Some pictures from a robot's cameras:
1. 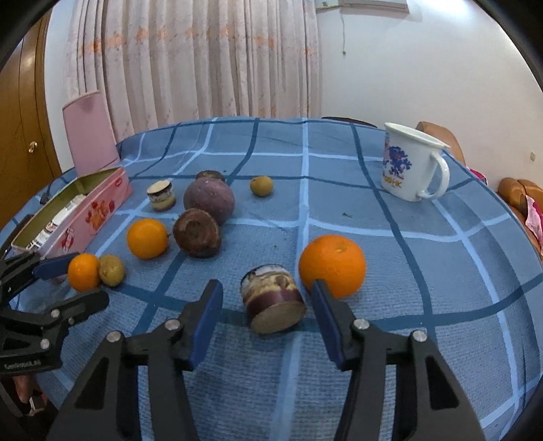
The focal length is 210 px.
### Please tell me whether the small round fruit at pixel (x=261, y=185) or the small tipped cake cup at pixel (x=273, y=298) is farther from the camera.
The small round fruit

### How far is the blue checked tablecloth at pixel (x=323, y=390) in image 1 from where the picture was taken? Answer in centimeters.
8.6 centimeters

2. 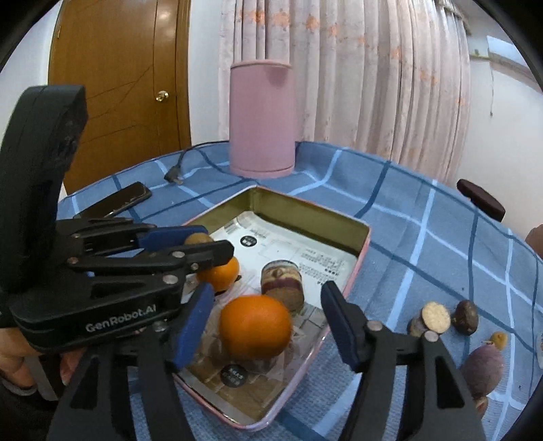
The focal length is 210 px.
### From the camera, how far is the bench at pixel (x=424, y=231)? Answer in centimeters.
24.8 centimeters

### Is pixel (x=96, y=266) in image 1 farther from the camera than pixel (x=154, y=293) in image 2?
Yes

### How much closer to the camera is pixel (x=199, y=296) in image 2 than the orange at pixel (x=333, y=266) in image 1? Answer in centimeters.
2.3 centimeters

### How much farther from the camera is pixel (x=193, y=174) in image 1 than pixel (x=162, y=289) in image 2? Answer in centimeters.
23.2 centimeters

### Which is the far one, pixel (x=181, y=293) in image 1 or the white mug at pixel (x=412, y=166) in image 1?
The white mug at pixel (x=412, y=166) in image 1

